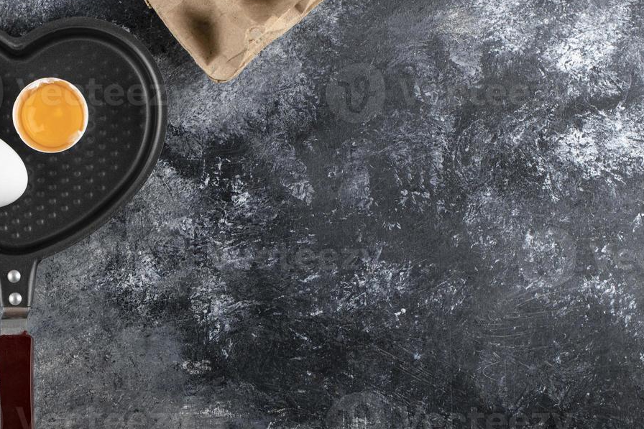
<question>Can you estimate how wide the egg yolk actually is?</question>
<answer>about 0.037 m</answer>
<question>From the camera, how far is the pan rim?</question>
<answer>about 0.416 m</answer>
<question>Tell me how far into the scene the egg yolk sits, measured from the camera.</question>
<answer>about 0.413 m</answer>
